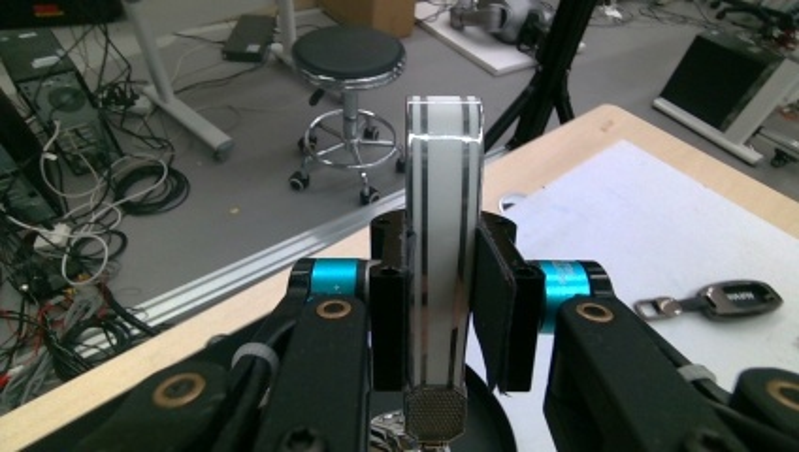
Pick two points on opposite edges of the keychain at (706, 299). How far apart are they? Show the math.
Real span: about 3.0 cm
Endpoints: (705, 287), (709, 316)
Apparent span = sqrt((709 - 705)^2 + (316 - 287)^2) = 29 px
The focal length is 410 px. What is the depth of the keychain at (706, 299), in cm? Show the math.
Depth = focal length * real span / apparent span = 410 * 3.0 / 29 = 42.4 cm
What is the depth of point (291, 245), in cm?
120.0
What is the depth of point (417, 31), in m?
2.253
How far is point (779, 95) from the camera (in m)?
1.558
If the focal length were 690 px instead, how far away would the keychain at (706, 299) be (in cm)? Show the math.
Depth = focal length * real span / apparent span = 690 * 3.0 / 29 = 71.4 cm
